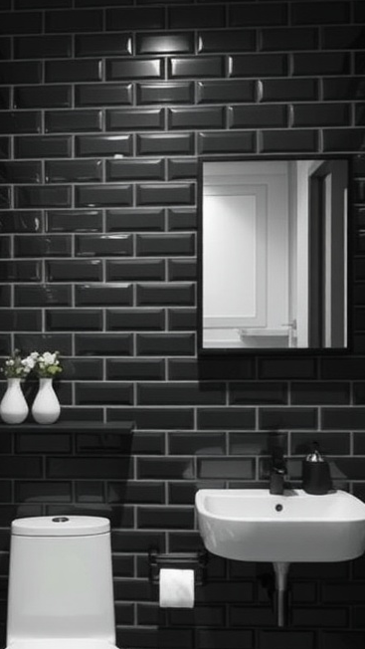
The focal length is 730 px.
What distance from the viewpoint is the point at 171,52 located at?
107 inches

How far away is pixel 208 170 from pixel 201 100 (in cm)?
27

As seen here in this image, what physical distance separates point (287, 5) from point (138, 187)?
2.79 feet

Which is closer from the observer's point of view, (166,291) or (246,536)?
(246,536)

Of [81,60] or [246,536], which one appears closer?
[246,536]

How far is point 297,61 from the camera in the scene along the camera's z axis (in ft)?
8.94

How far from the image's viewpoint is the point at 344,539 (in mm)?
2216

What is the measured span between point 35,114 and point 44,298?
0.68 m

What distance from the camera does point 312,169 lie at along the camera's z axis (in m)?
2.69

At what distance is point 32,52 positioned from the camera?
107 inches

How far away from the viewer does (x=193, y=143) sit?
2.71m

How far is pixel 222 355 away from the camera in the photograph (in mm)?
2675

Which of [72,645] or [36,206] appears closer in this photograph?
[72,645]

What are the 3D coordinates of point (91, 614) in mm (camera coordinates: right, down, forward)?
(-305, 968, 2393)

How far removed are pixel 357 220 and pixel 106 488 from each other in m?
1.34

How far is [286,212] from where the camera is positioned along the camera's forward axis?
8.74 feet

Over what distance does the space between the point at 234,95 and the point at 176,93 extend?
0.21 m

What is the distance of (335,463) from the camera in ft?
8.78

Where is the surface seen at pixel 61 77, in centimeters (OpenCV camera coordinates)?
(-45, -91, 273)

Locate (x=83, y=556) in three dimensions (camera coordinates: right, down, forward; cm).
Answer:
(-34, 78, 243)

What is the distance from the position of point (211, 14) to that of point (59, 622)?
7.22ft
